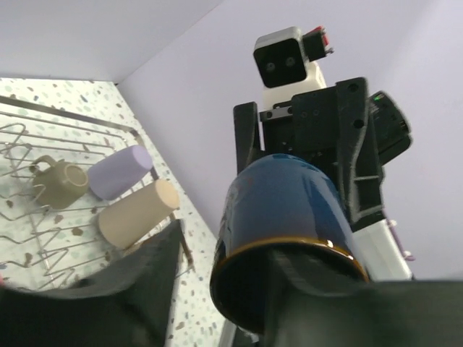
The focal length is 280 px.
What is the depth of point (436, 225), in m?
0.775
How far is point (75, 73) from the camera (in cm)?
64.9
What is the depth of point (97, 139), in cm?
63.7
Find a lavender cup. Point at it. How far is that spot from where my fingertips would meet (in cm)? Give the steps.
Where the fingertips would meet: pixel (220, 222), depth ~ 14.8 cm
Lavender cup: pixel (119, 171), depth ~ 50.2 cm
Ahead = object depth - fingertip depth = 50.2 - 14.8 = 35.4 cm
Right of the fingertips ~ -20.0 cm
Down from the fingertips ~ -3.2 cm
Distance = sqrt(ahead**2 + right**2 + down**2) = sqrt(35.4**2 + (-20.0)**2 + (-3.2)**2) = 40.8 cm
